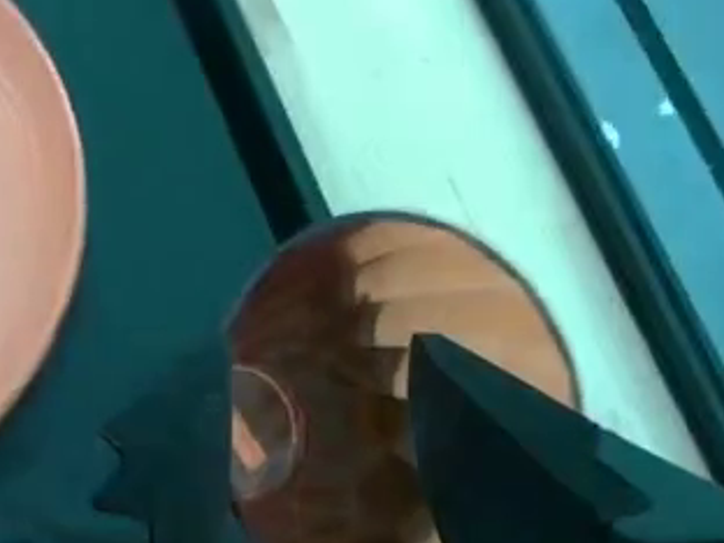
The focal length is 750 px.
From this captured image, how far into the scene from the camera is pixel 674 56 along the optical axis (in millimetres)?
1727

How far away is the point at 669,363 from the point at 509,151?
12.6 centimetres

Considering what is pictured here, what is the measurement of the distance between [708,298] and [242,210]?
1.47m

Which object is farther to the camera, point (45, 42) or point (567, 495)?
point (45, 42)

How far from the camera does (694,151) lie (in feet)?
5.56

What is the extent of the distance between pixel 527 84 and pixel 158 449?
1.186ft

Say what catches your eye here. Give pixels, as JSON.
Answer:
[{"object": "cup", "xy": [393, 397]}]

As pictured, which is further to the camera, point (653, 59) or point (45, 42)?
point (653, 59)

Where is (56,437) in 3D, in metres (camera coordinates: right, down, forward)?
(-0.115, 0.063, 0.269)

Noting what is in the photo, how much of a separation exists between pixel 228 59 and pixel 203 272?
0.313ft

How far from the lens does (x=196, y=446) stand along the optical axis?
73 millimetres

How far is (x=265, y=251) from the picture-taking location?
12.55 inches

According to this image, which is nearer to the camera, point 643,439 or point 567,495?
point 567,495

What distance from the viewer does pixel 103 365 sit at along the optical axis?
28.2 centimetres

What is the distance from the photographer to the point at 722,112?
173.4 centimetres

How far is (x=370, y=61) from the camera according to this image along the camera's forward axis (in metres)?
0.37

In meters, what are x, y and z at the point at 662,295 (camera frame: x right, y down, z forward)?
(0.141, 0.011, 0.383)

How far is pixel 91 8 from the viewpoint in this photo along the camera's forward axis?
31.2 cm
